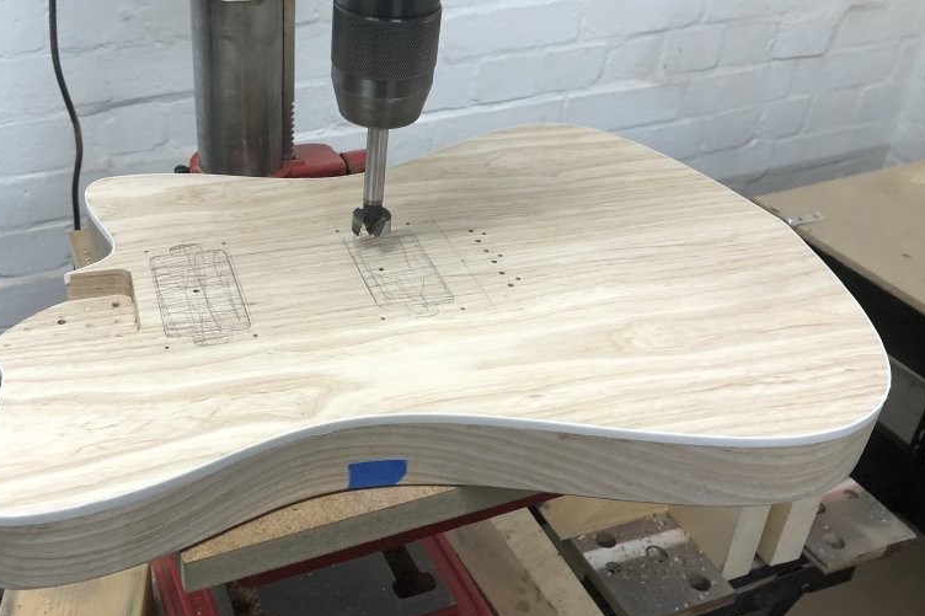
**I'd like to know the width of the drill bit shaft. In centimeters, please. Just the number.**
1.1

**how far between the wooden support block near <330, 528> and the drill press chuck near <388, 4>
In centimeters, please. Just the number.**
24.7

**i need the depth for the wooden support block near <330, 528>
In centimeters, please. Just the number.**
63.7

